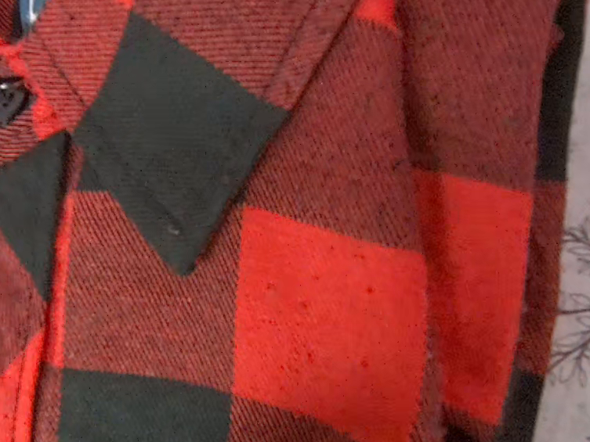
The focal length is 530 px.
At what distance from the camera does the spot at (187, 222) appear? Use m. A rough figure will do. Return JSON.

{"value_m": 0.10}

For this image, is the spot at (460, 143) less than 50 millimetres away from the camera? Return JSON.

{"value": false}

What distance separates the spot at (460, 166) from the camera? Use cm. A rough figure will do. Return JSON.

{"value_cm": 10}

